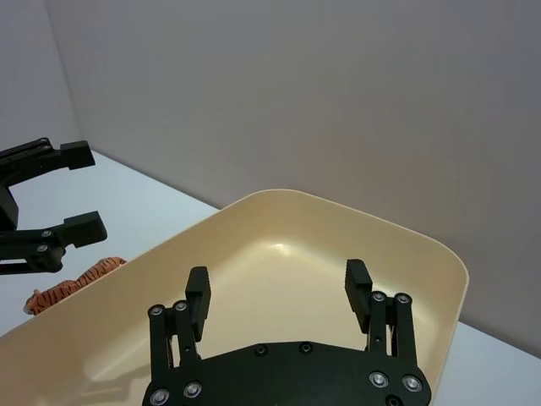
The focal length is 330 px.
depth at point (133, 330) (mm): 311
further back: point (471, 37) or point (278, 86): point (278, 86)
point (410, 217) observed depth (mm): 336
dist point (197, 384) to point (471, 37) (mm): 284
